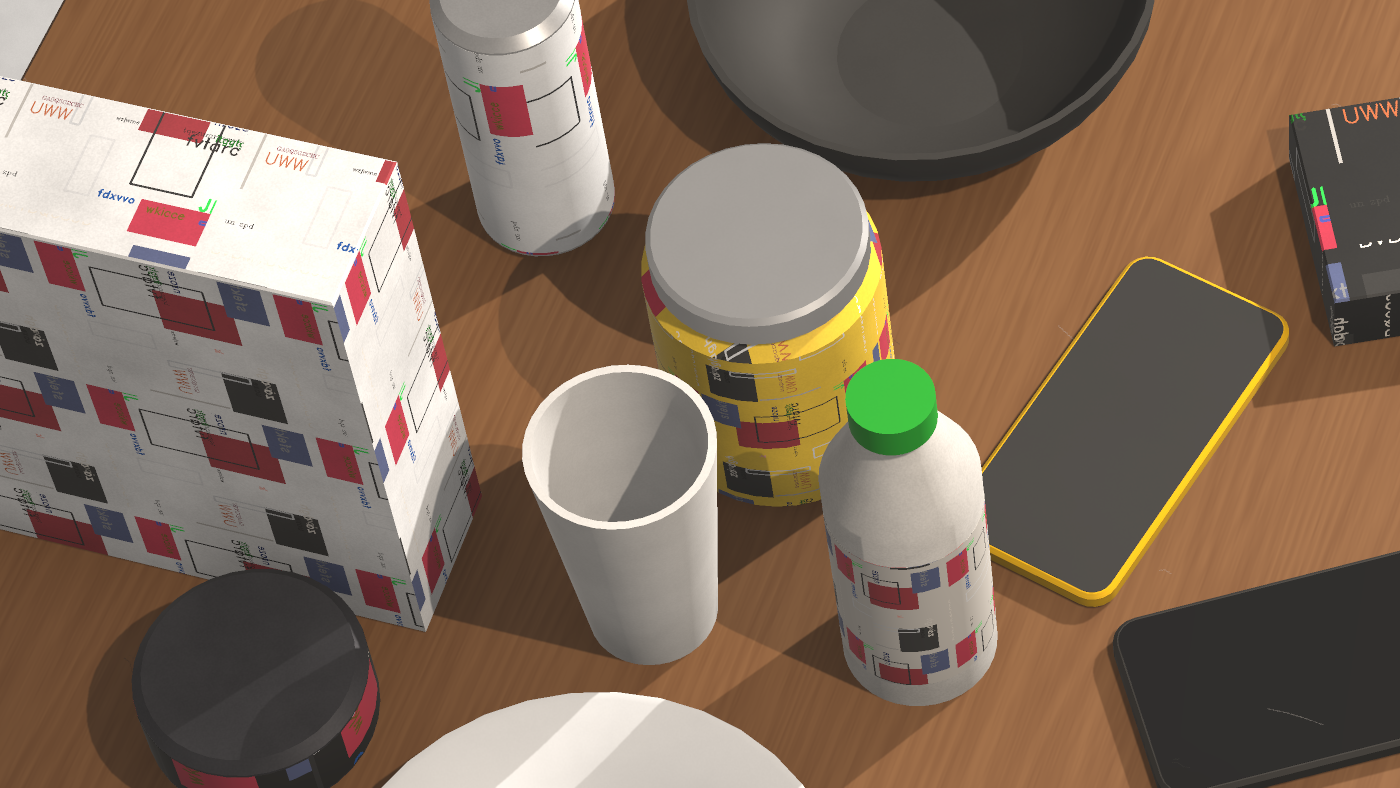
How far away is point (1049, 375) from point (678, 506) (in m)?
0.197

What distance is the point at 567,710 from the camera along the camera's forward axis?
5.704ft

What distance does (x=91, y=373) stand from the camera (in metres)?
1.706

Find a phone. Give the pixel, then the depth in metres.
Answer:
[1124,428], 1.796 metres

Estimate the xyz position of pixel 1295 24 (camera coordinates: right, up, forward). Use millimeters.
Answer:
(229, 142, 1900)

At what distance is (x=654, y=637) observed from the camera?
68.91 inches

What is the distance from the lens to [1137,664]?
174.1 cm

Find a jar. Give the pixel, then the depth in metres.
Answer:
[766,308], 1.706 metres

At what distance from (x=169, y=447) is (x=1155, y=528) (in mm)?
353

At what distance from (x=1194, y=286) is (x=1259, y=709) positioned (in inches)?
7.15

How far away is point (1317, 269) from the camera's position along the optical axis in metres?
1.829

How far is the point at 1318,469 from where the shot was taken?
1.788m

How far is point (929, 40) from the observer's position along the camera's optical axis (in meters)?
1.908

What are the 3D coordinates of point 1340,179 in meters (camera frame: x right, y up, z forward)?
(0.236, 0.079, 1.821)

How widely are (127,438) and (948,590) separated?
0.295 m

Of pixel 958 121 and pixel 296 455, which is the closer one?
pixel 296 455

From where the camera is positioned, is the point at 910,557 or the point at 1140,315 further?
the point at 1140,315

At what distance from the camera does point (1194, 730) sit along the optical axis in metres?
1.724

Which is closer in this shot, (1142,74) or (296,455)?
(296,455)
